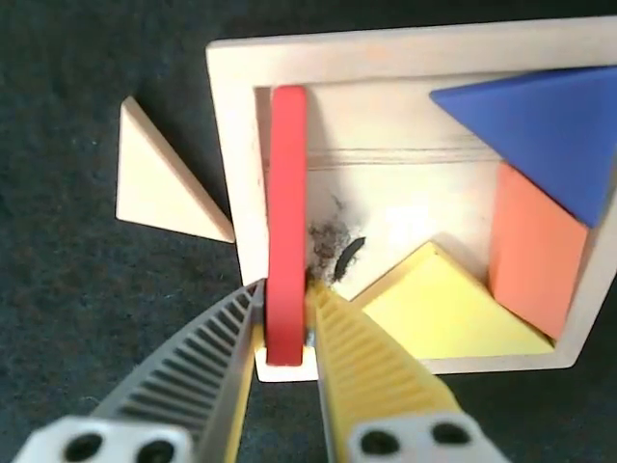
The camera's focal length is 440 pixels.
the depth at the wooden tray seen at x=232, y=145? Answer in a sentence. The wooden tray seen at x=232, y=145 sits 11.6 cm from the camera.
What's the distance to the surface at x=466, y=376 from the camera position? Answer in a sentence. From the lens, the surface at x=466, y=376 is about 17.3 cm away.
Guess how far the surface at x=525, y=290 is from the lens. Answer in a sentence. The distance from the camera to the surface at x=525, y=290 comes out to 14.2 cm.
